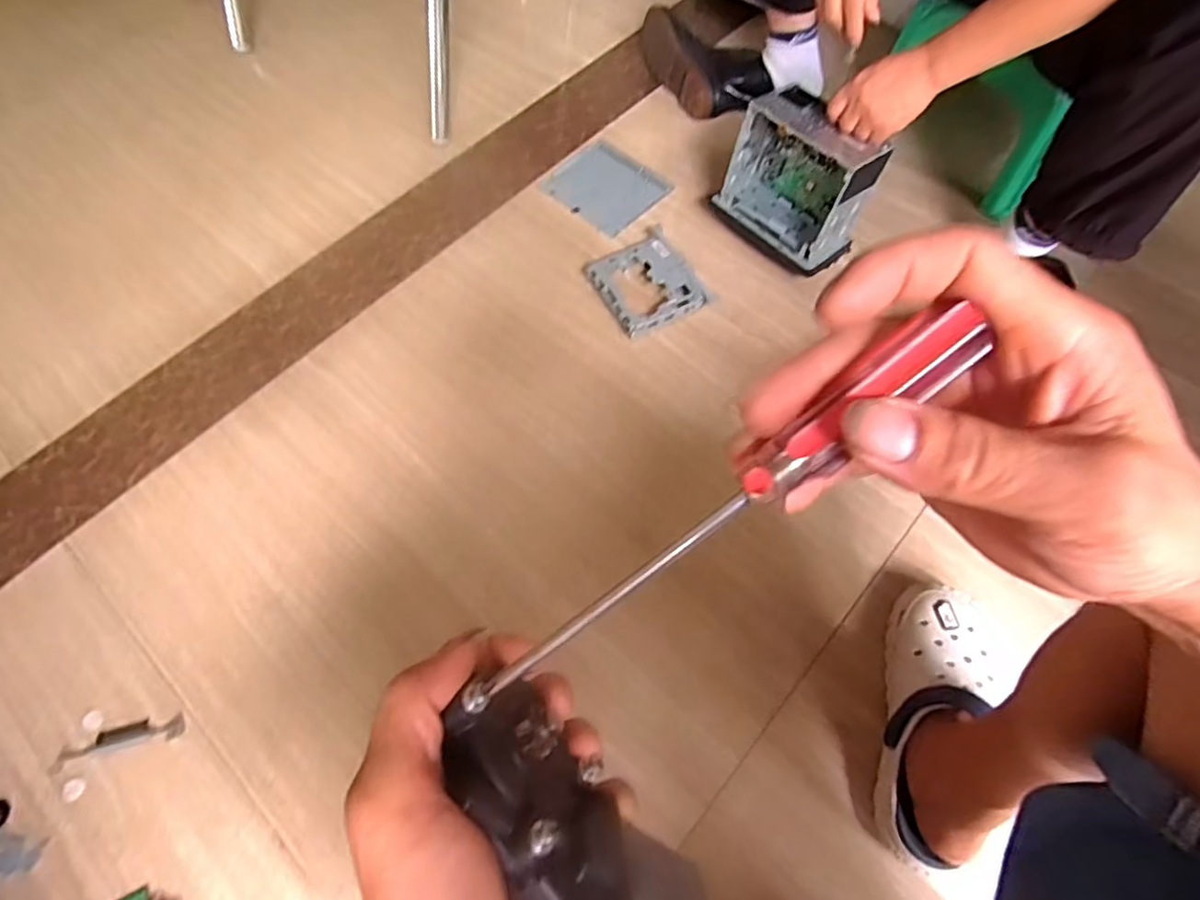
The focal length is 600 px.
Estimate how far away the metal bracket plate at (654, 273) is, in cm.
90.9
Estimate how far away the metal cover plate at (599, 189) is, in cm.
102.2
